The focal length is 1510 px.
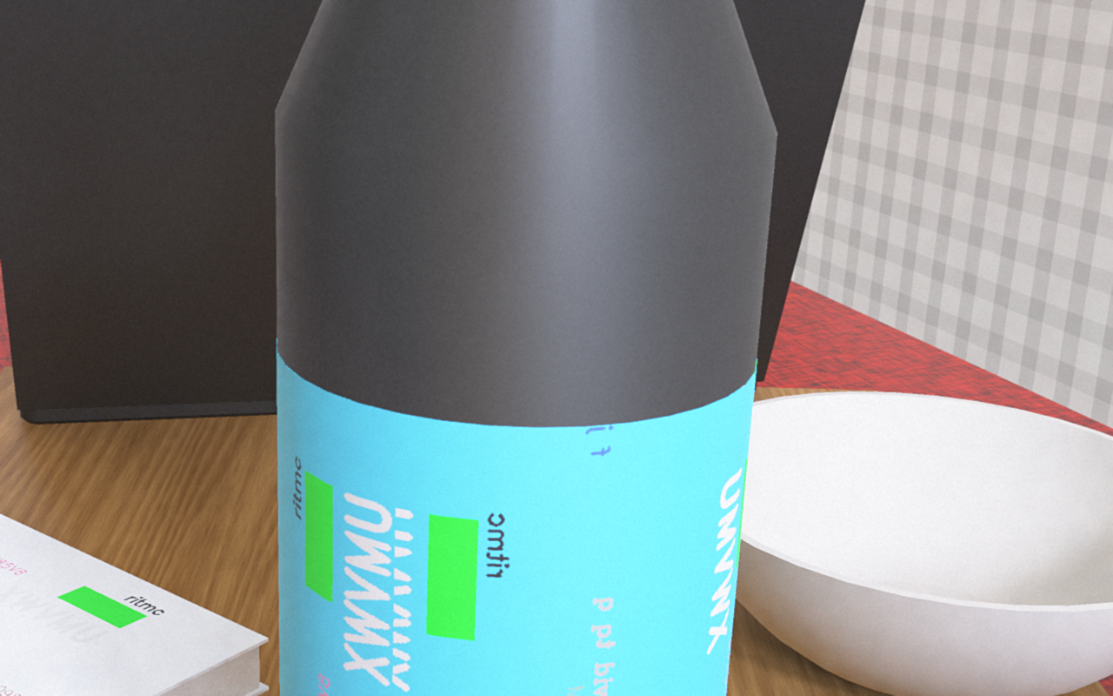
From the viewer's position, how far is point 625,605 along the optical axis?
21.9 centimetres

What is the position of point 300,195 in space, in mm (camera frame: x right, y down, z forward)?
(-36, -21, 213)

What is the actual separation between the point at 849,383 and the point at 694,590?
1.629ft

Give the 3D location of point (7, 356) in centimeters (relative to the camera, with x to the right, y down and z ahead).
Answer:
(-25.0, 0.4, 68.9)

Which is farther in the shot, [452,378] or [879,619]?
[879,619]

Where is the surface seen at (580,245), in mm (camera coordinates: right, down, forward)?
(3, -13, 199)

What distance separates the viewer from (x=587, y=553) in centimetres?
21.3

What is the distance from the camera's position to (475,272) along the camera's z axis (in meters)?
0.200

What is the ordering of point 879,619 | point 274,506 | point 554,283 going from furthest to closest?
point 274,506 > point 879,619 > point 554,283

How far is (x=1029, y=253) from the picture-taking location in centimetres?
87.7

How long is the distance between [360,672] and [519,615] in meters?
0.028

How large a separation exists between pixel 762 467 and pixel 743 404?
283mm

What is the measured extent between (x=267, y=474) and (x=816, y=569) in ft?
0.820

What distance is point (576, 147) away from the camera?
0.643ft

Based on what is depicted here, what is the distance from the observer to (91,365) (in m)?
0.593

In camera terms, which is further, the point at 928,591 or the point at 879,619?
the point at 928,591

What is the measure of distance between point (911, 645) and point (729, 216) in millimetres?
212

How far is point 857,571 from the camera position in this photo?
501 millimetres

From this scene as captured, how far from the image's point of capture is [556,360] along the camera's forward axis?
8.01 inches

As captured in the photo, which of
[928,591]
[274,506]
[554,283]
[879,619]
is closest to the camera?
[554,283]

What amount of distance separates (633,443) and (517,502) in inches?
0.71

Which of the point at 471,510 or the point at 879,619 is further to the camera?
the point at 879,619

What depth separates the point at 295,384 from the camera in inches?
8.78
